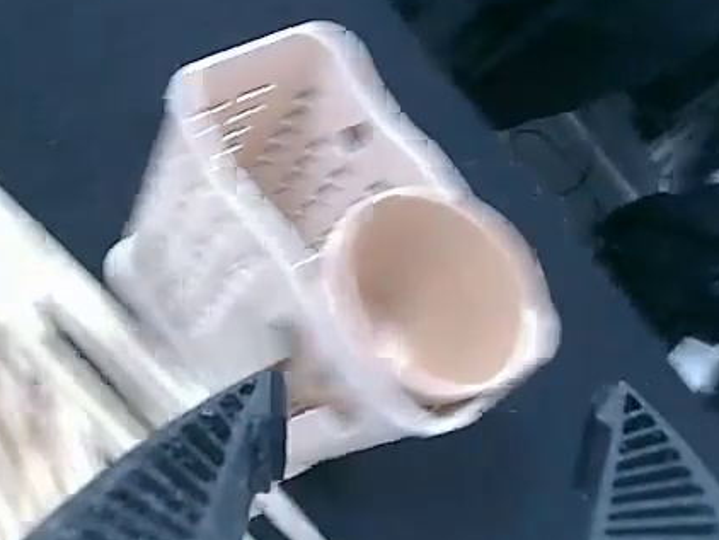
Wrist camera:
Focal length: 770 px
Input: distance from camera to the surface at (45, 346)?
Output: About 34.0 cm.
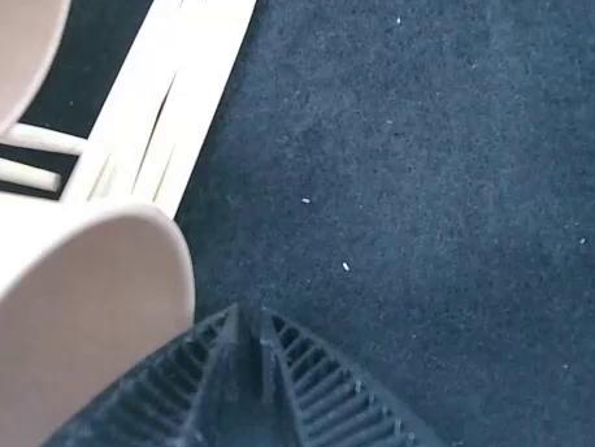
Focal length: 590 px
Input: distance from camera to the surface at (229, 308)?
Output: About 13.2 cm.
